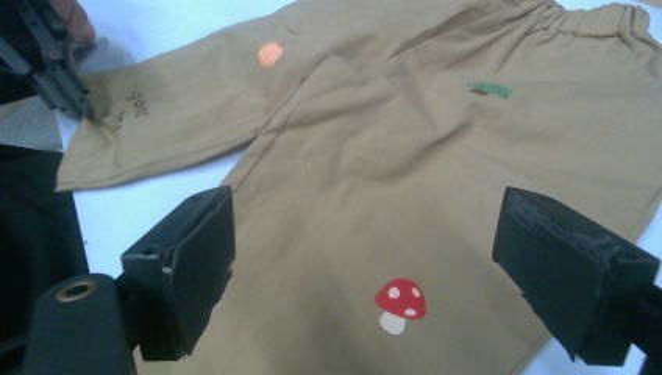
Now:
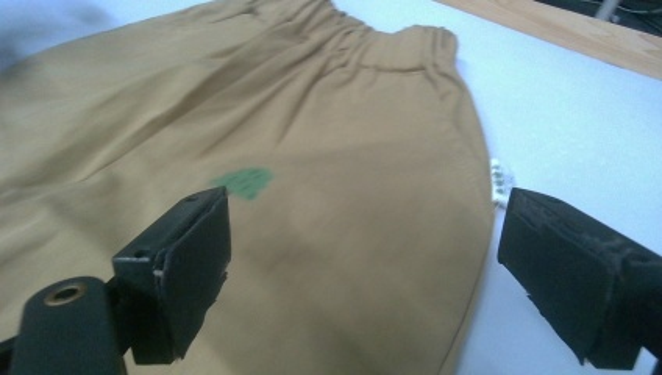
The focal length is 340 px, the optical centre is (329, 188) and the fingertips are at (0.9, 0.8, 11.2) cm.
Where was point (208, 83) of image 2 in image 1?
[459, 16]
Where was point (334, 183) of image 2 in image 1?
[560, 98]
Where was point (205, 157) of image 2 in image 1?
[449, 68]
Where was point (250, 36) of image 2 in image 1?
out of view
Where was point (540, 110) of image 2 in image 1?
out of view
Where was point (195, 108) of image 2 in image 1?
[450, 31]
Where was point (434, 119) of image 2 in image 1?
[630, 69]
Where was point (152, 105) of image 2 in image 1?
[424, 19]
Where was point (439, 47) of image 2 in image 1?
[637, 19]
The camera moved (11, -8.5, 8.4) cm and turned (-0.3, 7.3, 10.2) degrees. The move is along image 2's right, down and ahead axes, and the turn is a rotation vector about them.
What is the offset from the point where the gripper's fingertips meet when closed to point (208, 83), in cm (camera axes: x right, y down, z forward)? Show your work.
Match in image 1: (459, 16)
Lens distortion: small
Without the rotation = (459, 16) rotated by (0.3, -7.3, -10.2) degrees = (381, 4)
Shift in x = 381 − 208 = 173 px
Pixels from centre = 381 − 329 = 52 px
Depth = (focal length × move right − pixels from centre × move ahead) / shift = (340 × 11 − 52 × 8.4) / 173 = (3740 − 436.8) / 173 = 3303.2 / 173 = 19.1 cm
Right of the camera = (x − centre x) × depth / focal length = (208 − 329) × 19.1 / 340 = -6.8 cm
Down from the camera = (y − centre y) × depth / focal length = (83 − 188) × 19.1 / 340 = -5.9 cm
From the fingertips = (right, down, depth) − fingertips = (-6.8, -5.9, 19.1) − (0.9, 0.8, 11.2) = (-7.7, -6.7, 7.9) cm
Is that point where the fingertips would close? no
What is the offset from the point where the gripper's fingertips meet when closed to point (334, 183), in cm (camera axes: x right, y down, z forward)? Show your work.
Match in image 1: (560, 98)
Lens distortion: small
Without the rotation = (560, 98) rotated by (0.3, -7.3, -10.2) degrees = (484, 69)
Shift in x = 484 − 334 = 150 px
Pixels from centre = 484 − 329 = 155 px
Depth = (focal length × move right − pixels from centre × move ahead) / shift = (340 × 11 − 155 × 8.4) / 150 = (3740 − 1302) / 150 = 2438 / 150 = 16.3 cm
Right of the camera = (x − centre x) × depth / focal length = (334 − 329) × 16.3 / 340 = 0.2 cm
Down from the camera = (y − centre y) × depth / focal length = (183 − 188) × 16.3 / 340 = -0.2 cm
From the fingertips = (right, down, depth) − fingertips = (0.2, -0.2, 16.3) − (0.9, 0.8, 11.2) = (-0.7, -1.0, 5.1) cm
Is that point where the fingertips would close? no
